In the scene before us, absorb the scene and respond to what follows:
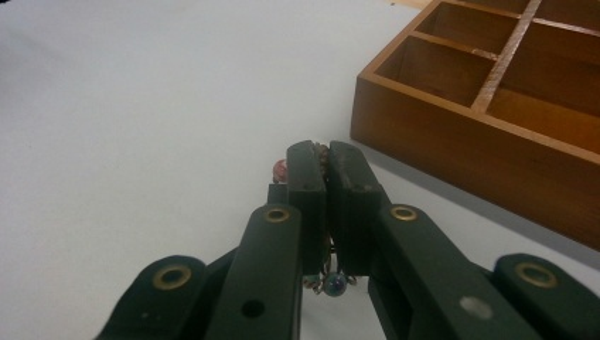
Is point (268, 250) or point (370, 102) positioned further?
point (370, 102)

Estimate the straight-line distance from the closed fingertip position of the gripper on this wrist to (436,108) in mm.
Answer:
88

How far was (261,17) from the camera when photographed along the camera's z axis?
0.336 metres

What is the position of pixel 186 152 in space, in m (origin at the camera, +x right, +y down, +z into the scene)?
(-0.078, -0.012, 0.211)

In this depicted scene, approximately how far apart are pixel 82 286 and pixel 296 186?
5.61 inches

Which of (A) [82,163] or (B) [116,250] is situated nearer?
(B) [116,250]

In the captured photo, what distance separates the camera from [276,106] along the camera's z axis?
0.783 feet

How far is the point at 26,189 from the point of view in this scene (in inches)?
7.66

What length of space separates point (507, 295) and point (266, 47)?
0.285 metres

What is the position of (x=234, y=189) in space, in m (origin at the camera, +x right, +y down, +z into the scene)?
(-0.040, 0.012, 0.190)

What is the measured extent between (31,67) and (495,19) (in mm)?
403

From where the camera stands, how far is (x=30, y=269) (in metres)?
0.161

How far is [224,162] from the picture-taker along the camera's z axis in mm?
204

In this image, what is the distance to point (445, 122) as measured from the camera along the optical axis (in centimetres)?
16.3

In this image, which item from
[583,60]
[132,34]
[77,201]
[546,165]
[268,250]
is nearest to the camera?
[268,250]

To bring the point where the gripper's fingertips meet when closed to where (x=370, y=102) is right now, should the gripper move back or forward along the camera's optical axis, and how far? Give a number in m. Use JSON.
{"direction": "forward", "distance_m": 0.071}

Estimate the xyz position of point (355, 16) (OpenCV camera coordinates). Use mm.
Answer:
(61, -166, 332)

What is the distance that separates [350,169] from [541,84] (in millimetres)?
231

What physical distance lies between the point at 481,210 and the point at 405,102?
7.7cm

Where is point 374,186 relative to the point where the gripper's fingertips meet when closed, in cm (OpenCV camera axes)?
(1.0, -0.2, -3.4)

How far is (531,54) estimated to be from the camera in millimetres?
224

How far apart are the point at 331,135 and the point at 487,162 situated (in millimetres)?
97

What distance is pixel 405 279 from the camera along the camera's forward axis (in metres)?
0.060

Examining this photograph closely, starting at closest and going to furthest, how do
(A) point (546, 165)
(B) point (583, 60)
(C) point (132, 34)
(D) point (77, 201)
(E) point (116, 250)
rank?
1. (A) point (546, 165)
2. (E) point (116, 250)
3. (D) point (77, 201)
4. (B) point (583, 60)
5. (C) point (132, 34)

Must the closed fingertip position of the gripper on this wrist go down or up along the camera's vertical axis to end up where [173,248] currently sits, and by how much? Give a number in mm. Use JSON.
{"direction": "down", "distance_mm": 36}

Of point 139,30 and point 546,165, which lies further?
point 139,30

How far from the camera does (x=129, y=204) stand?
185mm
